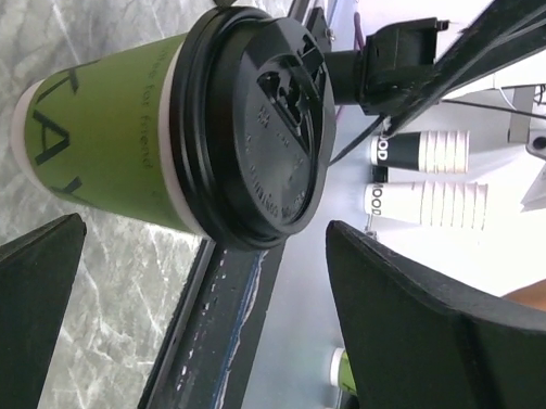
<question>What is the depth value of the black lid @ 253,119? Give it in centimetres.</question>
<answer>13.6 centimetres</answer>
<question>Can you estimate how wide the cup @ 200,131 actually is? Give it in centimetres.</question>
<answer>7.6 centimetres</answer>
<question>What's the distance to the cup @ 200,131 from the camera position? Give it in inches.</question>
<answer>4.9 inches</answer>
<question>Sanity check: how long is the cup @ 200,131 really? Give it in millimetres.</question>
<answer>125 millimetres</answer>
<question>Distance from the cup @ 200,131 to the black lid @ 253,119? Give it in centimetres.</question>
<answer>2.0 centimetres</answer>
